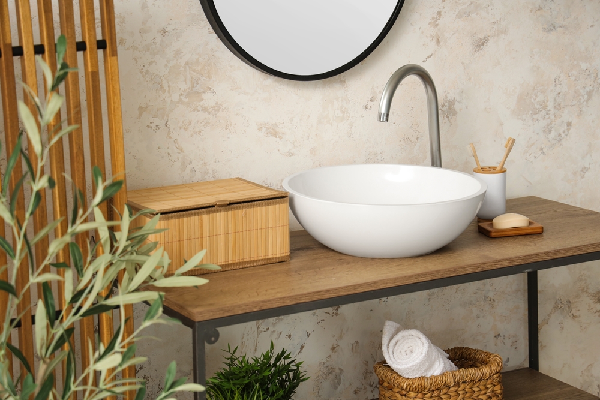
How far off is the wooden soap dish at (509, 231) from whoever took this picture?
Options: 1.92m | 1.08m
-> 1.92m
Measure the rolled white towel at (413, 352) to the bamboo storage box at (218, 223), straight line.
Options: 2.31m | 1.11m | 0.25m | 0.53m
-> 0.53m
Is the white vessel sink at (384, 207) set back farther from the camera than the white ceramic toothbrush holder at (492, 192)?
Options: No | Yes
-> No
